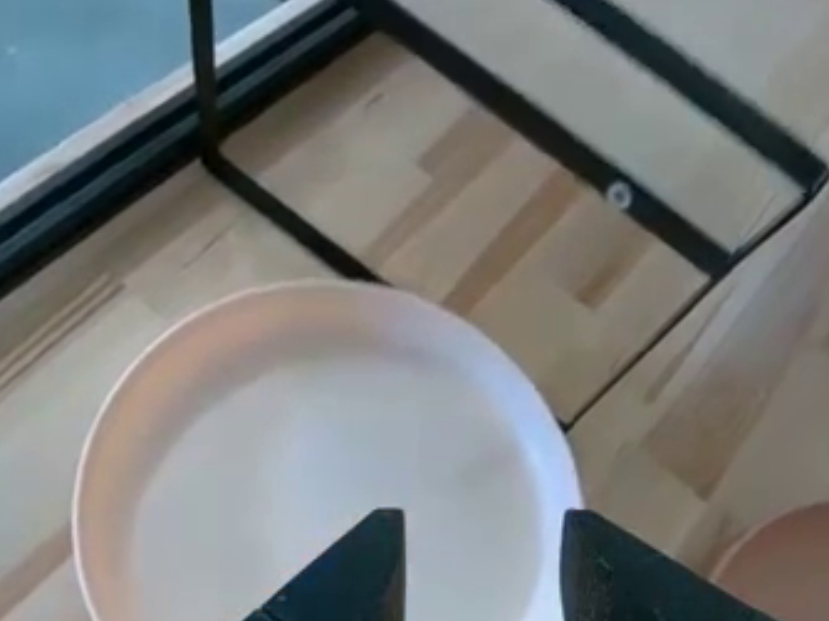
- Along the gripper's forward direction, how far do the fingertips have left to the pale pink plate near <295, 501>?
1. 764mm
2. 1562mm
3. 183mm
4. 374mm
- 3
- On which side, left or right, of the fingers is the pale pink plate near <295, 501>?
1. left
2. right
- 1
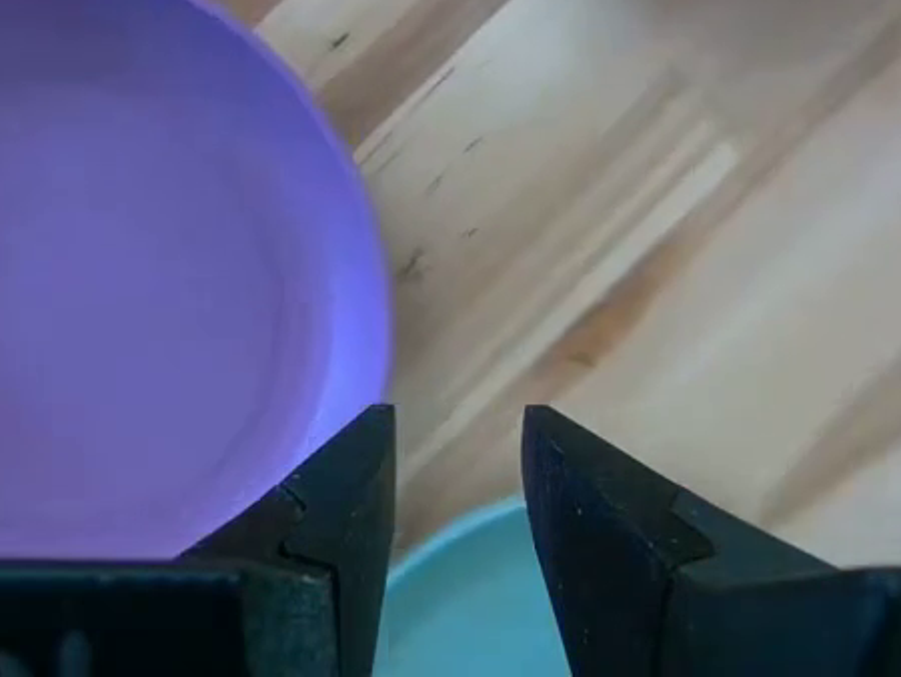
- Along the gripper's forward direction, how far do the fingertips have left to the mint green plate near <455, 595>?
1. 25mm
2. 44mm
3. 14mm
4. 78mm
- 4
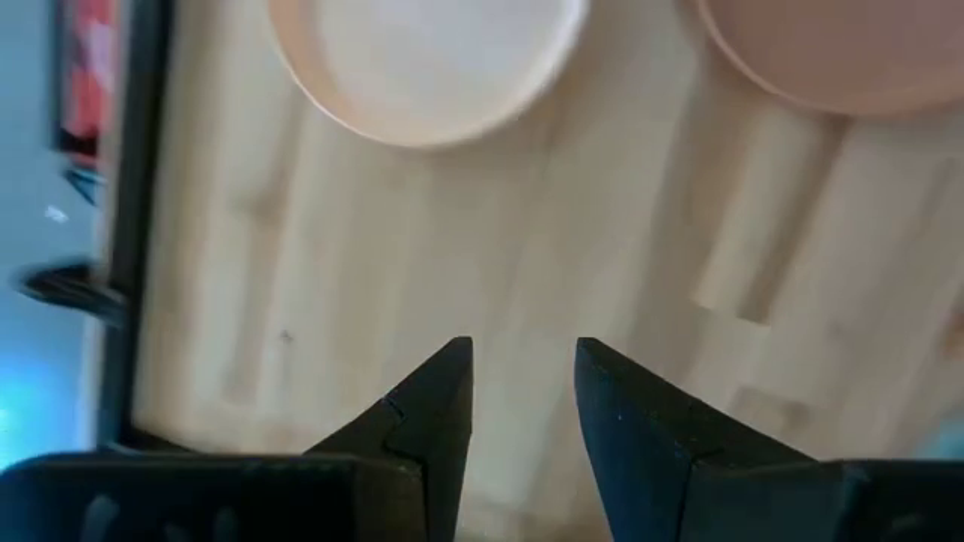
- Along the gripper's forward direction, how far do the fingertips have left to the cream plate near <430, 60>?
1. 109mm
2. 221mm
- 2
